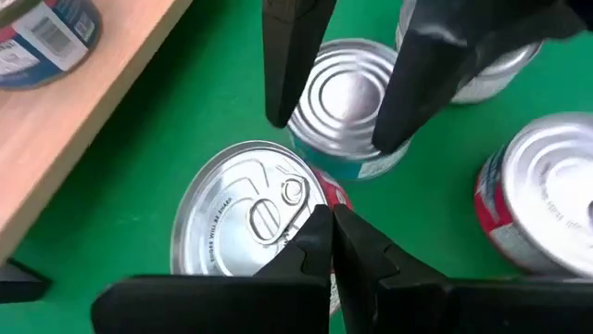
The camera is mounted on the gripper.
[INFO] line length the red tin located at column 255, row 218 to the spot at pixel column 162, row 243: 0.08 metres
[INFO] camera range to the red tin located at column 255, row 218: 0.12 metres
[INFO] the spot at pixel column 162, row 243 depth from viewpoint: 0.18 metres
